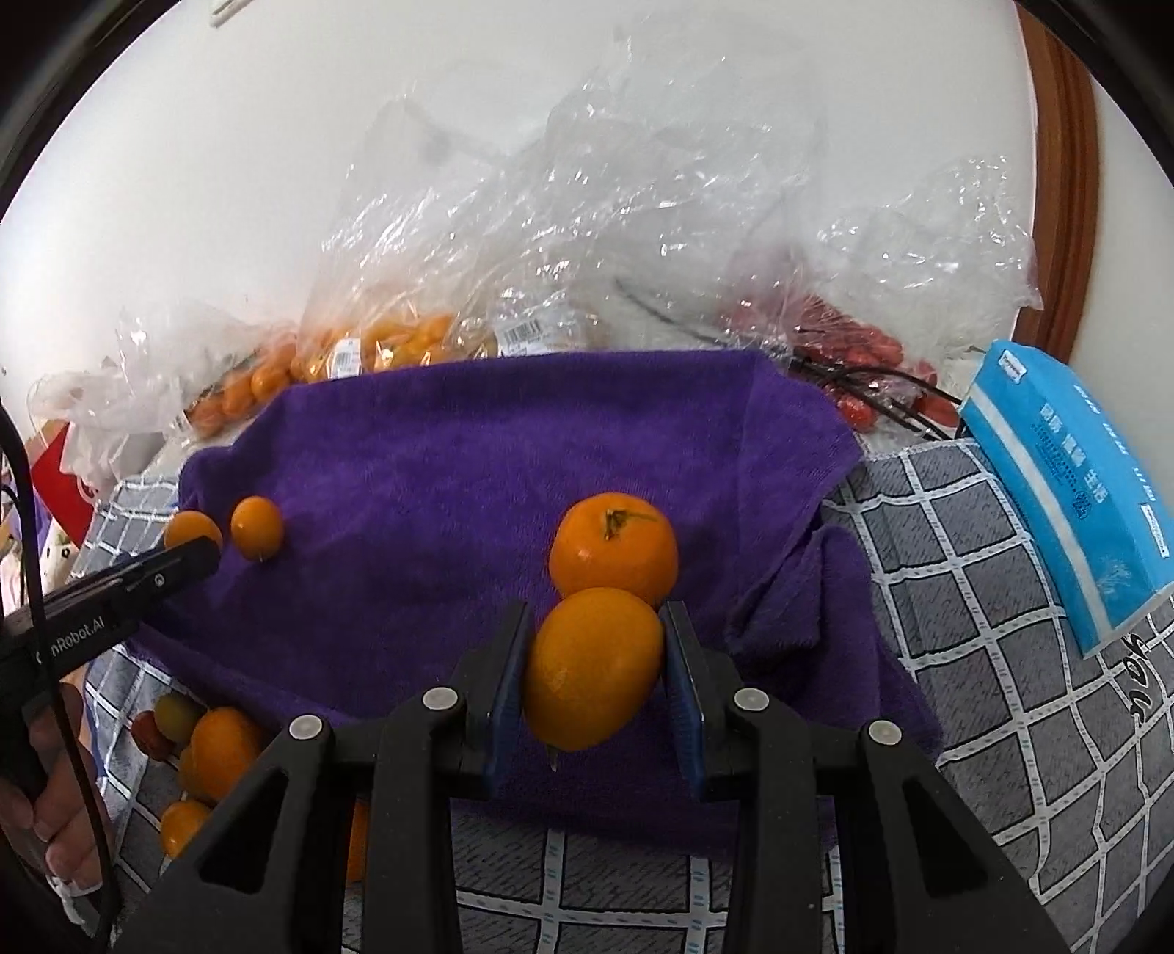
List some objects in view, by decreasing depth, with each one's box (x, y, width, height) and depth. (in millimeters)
red fruit: [836, 394, 42, 38]; 218 mm
red fruit: [914, 394, 46, 36]; 218 mm
purple towel: [139, 352, 799, 499]; 213 mm
clear plastic bag: [299, 13, 523, 367]; 172 mm

